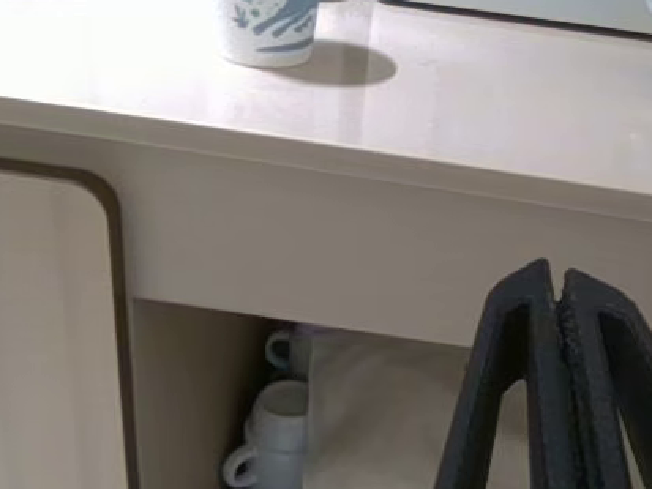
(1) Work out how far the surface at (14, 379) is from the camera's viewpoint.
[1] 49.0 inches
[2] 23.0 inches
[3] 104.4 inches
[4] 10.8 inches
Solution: [2] 23.0 inches
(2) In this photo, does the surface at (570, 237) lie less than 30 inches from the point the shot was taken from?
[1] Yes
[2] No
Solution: [1] Yes
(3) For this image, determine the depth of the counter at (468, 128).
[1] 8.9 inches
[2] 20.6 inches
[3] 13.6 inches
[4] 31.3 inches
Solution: [2] 20.6 inches
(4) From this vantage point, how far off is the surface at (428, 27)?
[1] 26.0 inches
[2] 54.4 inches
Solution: [1] 26.0 inches
